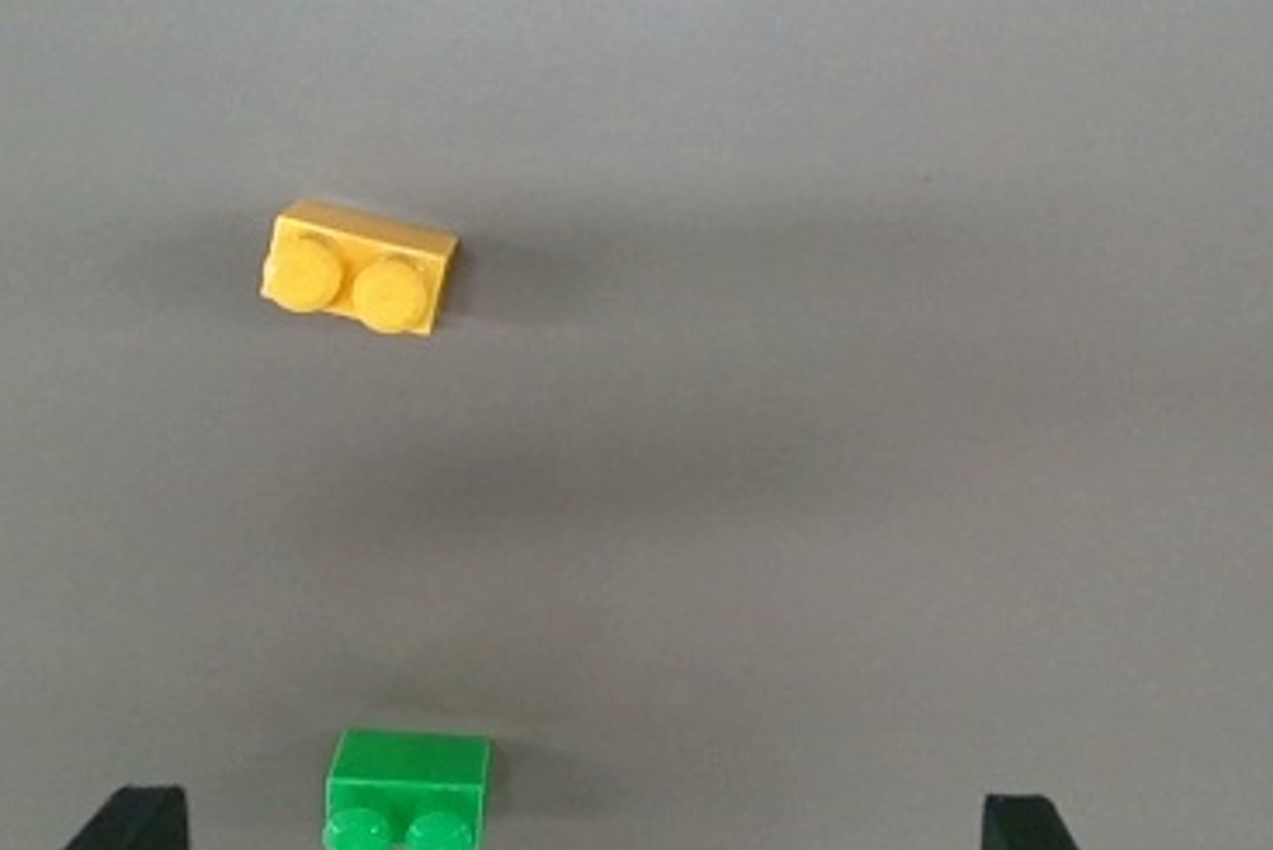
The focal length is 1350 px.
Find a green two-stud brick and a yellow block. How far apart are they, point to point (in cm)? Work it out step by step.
Green two-stud brick: pixel (400, 789), depth ≈ 53.8 cm
Yellow block: pixel (345, 265), depth ≈ 48.2 cm
Difference in the image plane ≈ 20.8 cm
Depth difference = 53.8 − 48.2 = 5.6 cm
Straight-line distance = √(difference in the image plane² + depth difference²) = √(20.8² + 5.6²) = 21.5 cm
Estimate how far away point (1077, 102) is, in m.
0.527
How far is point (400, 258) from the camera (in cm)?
48.4
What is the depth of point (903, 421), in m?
0.555
